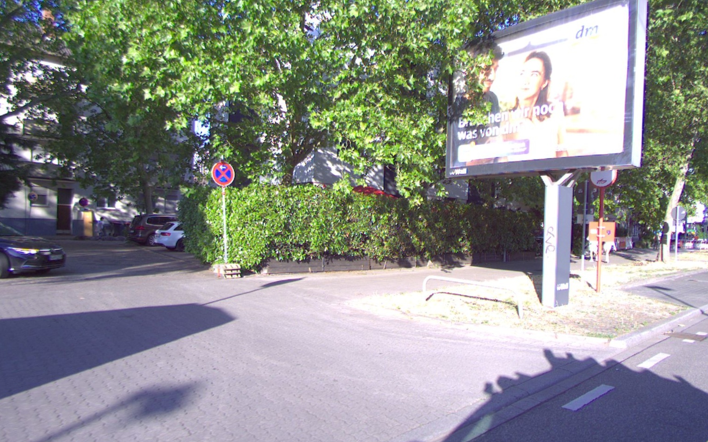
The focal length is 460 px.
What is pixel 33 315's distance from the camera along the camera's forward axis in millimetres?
6352

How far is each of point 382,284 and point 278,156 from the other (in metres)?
4.11

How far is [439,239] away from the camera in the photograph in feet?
56.6

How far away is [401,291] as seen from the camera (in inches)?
375

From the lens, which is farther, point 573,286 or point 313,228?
point 313,228

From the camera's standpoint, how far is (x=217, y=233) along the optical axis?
12410 mm

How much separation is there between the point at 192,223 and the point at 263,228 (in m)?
3.44

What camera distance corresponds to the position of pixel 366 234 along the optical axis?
14596 millimetres

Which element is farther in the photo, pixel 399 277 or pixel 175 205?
pixel 175 205

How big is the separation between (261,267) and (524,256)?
15.4 meters

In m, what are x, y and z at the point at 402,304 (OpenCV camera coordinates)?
(0.85, 1.42, 8.14)

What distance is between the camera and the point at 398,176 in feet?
32.1

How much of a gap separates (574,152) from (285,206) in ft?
22.2

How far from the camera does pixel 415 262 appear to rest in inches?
652

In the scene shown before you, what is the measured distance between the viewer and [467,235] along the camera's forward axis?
18307 millimetres

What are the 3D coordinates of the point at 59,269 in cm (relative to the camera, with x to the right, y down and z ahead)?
(-829, 132, 1257)

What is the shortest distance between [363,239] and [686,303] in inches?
365

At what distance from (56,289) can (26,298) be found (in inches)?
42.6

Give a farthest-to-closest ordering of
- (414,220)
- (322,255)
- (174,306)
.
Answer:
(414,220) → (322,255) → (174,306)

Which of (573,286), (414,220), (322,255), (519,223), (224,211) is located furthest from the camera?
(519,223)

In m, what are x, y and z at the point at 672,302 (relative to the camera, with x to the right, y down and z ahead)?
(6.47, 1.60, 9.64)

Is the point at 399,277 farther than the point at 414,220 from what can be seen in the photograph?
No

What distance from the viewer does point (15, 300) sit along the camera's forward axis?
7.38m
